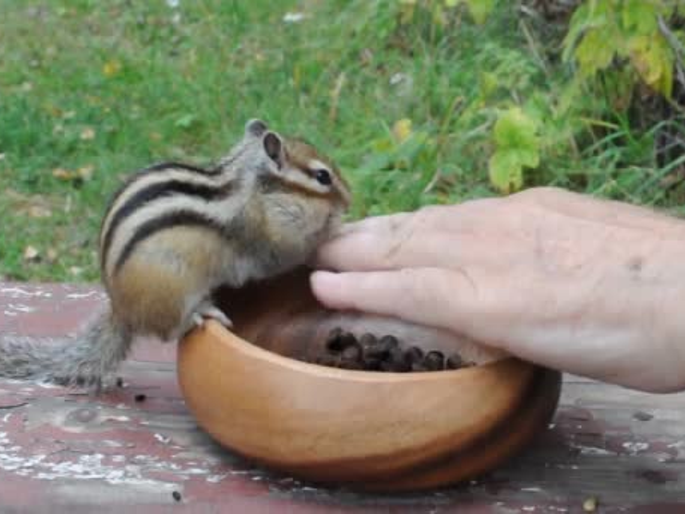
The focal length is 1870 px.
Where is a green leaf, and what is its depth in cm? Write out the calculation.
Pixel: (512, 151)
Opposite edges: (503, 193), (520, 110)
Apparent size = sqrt((520 - 503)^2 + (193 - 110)^2) = 85 px
Real size: about 6.3 cm
Depth = focal length * real size / apparent size = 1870 * 6.3 / 85 = 138.6 cm
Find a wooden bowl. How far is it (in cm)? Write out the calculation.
Pixel: (355, 402)
Opposite edges: (181, 362), (544, 426)
Apparent size = sqrt((544 - 181)^2 + (426 - 362)^2) = 369 px
Real size: about 14.7 cm
Depth = focal length * real size / apparent size = 1870 * 14.7 / 369 = 74.5 cm
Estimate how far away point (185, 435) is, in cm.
81.6
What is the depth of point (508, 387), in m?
0.743
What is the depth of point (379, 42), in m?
1.835
